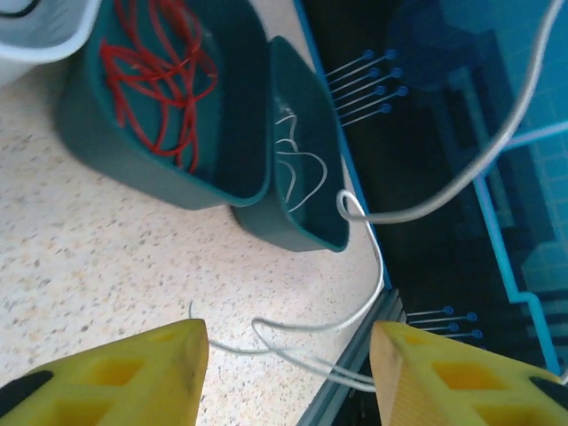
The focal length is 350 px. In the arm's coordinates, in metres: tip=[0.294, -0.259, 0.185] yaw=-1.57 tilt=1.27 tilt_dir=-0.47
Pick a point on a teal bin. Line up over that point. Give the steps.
Teal bin: pixel (133, 155)
Where the gripper would land: (14, 373)
Error right in the picture ≈ -0.004 m
Error up in the picture ≈ 0.113 m
Picture right, in the arm's axes = (cos(yaw), sin(yaw)) = (cos(-1.57), sin(-1.57)) = (0.001, -1.000)
Picture up, in the arm's axes = (-sin(yaw), cos(yaw)) = (1.000, 0.001)
Move = error right × picture right + error up × picture up = -0.004 × (0.001, -1.000) + 0.113 × (1.000, 0.001) = (0.113, 0.004) m
Target = tip + move = (0.294, -0.259) + (0.113, 0.004) = (0.407, -0.255) m
Length of the move = √(0.113² + 0.004²) = 0.113 m
Lined up to begin with (within 0.02 m)? 0.113 ≥ 0.02, so no
